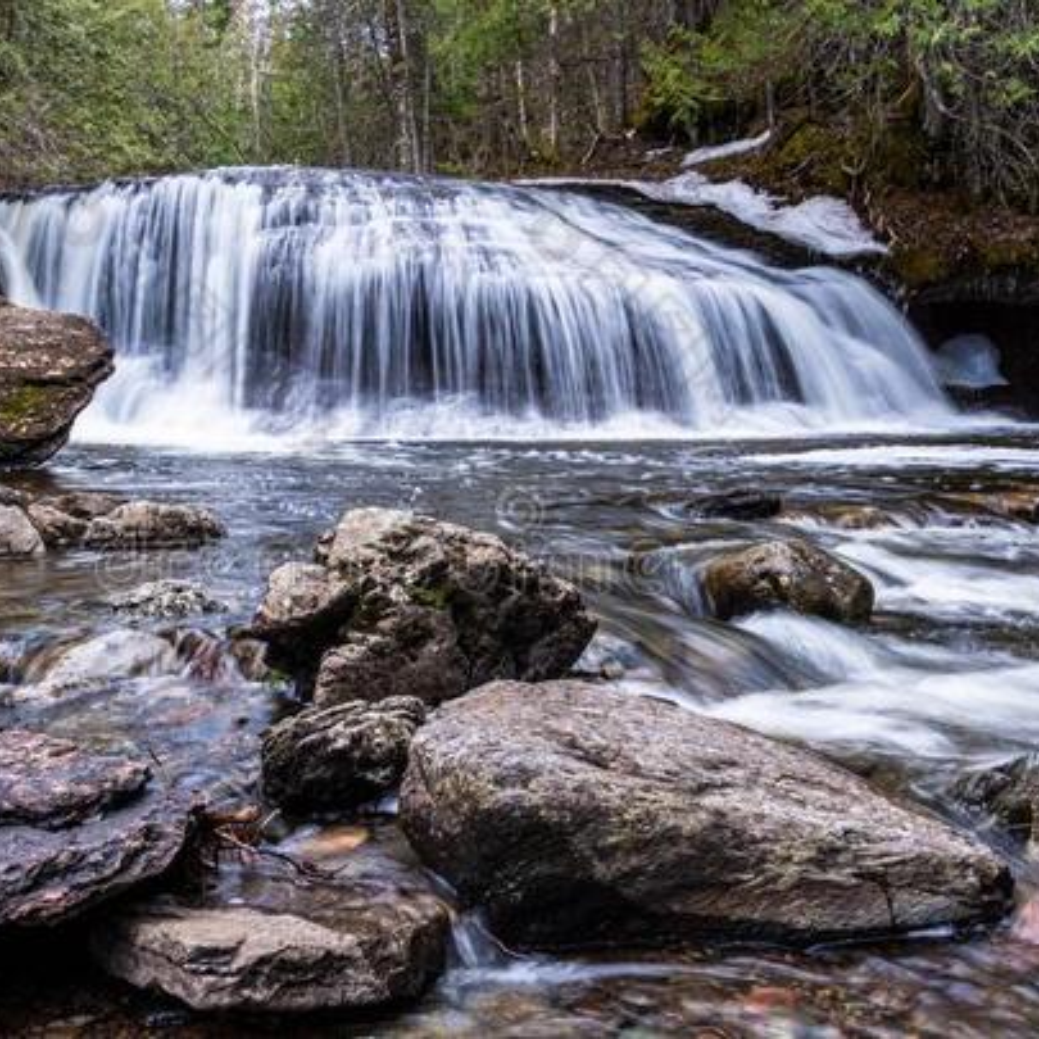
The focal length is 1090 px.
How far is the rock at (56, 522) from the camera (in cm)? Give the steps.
Edges: (25, 509), (83, 536)
Physical size ≈ 39.0 cm
Apparent size = √((83 - 25)² + (536 - 509)²) = 64 px
Distance = focal length · physical size / apparent size = 1090 · 39.0 / 64 = 664.2 cm
